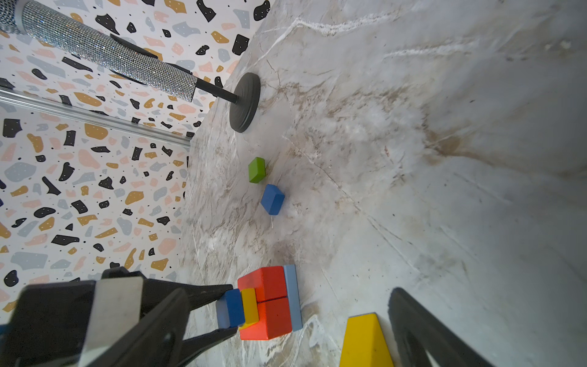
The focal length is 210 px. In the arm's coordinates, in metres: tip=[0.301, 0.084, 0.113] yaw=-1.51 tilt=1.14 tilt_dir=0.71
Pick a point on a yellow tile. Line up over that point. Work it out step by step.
Yellow tile: pixel (365, 350)
Where the gripper would land: (393, 283)
Gap right in the picture ≈ -0.017 m
Gap up in the picture ≈ -0.040 m
Picture right, in the arm's axes = (cos(yaw), sin(yaw)) = (cos(-1.51), sin(-1.51)) = (0.061, -0.998)
Picture up, in the arm's axes = (-sin(yaw), cos(yaw)) = (0.998, 0.061)
Move = gap right × picture right + gap up × picture up = -0.017 × (0.061, -0.998) + (-0.040) × (0.998, 0.061) = (-0.041, 0.015) m
New position = tip + move = (0.301, 0.084) + (-0.041, 0.015) = (0.260, 0.099) m
Distance to move = √((-0.041)² + 0.015²) = 0.044 m
Lined up before moving (within 0.02 m)? 0.044 ≥ 0.02, so no
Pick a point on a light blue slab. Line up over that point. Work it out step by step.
Light blue slab: pixel (288, 268)
Where the gripper would land: (393, 283)
Gap right in the picture ≈ -0.115 m
Gap up in the picture ≈ 0.007 m
Picture right, in the arm's axes = (cos(yaw), sin(yaw)) = (cos(-1.51), sin(-1.51)) = (0.061, -0.998)
Picture up, in the arm's axes = (-sin(yaw), cos(yaw)) = (0.998, 0.061)
Move = gap right × picture right + gap up × picture up = -0.115 × (0.061, -0.998) + 0.007 × (0.998, 0.061) = (0.000, 0.115) m
New position = tip + move = (0.301, 0.084) + (0.000, 0.115) = (0.301, 0.199) m
Distance to move = √(0.000² + 0.115²) = 0.115 m
Lined up before moving (within 0.02 m)? 0.115 ≥ 0.02, so no
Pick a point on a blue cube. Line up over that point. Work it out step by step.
Blue cube: pixel (272, 200)
Where the gripper would land: (393, 283)
Gap right in the picture ≈ -0.140 m
Gap up in the picture ≈ 0.086 m
Picture right, in the arm's axes = (cos(yaw), sin(yaw)) = (cos(-1.51), sin(-1.51)) = (0.061, -0.998)
Picture up, in the arm's axes = (-sin(yaw), cos(yaw)) = (0.998, 0.061)
Move = gap right × picture right + gap up × picture up = -0.140 × (0.061, -0.998) + 0.086 × (0.998, 0.061) = (0.077, 0.145) m
New position = tip + move = (0.301, 0.084) + (0.077, 0.145) = (0.378, 0.229) m
Distance to move = √(0.077² + 0.145²) = 0.164 m
Lined up before moving (within 0.02 m)? 0.164 ≥ 0.02, so no
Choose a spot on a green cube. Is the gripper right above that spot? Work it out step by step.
Green cube: pixel (257, 164)
Where the gripper would land: (393, 283)
Gap right in the picture ≈ -0.181 m
Gap up in the picture ≈ 0.148 m
Picture right, in the arm's axes = (cos(yaw), sin(yaw)) = (cos(-1.51), sin(-1.51)) = (0.061, -0.998)
Picture up, in the arm's axes = (-sin(yaw), cos(yaw)) = (0.998, 0.061)
Move = gap right × picture right + gap up × picture up = -0.181 × (0.061, -0.998) + 0.148 × (0.998, 0.061) = (0.137, 0.190) m
New position = tip + move = (0.301, 0.084) + (0.137, 0.190) = (0.438, 0.274) m
Distance to move = √(0.137² + 0.190²) = 0.234 m
Lined up (within 0.02 m)? 0.234 ≥ 0.02, so no
